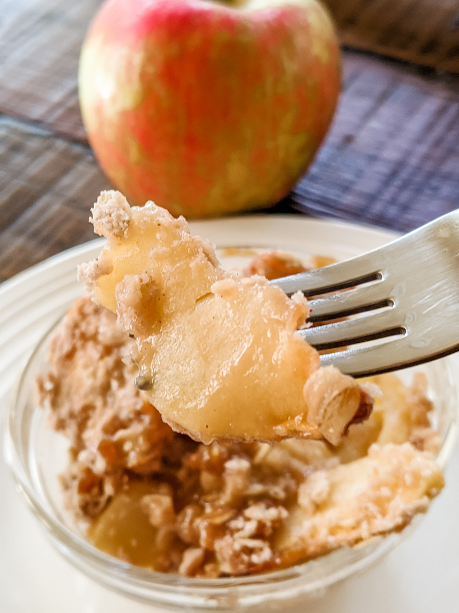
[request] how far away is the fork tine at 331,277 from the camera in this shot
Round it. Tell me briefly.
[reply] 21 cm or so.
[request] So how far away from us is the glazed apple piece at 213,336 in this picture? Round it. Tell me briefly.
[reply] The depth is 18 cm.
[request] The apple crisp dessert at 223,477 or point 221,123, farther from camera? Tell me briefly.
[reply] Point 221,123, it's more distant.
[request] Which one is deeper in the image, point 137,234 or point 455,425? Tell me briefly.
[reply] point 455,425
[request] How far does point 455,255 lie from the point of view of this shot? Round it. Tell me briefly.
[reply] Close to 21 cm.
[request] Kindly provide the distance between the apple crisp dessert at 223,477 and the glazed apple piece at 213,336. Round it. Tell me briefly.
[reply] About 6 cm.
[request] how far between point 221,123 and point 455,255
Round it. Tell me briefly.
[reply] Just about 12 cm.
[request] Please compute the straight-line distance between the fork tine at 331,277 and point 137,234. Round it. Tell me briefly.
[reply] 5 cm or so.
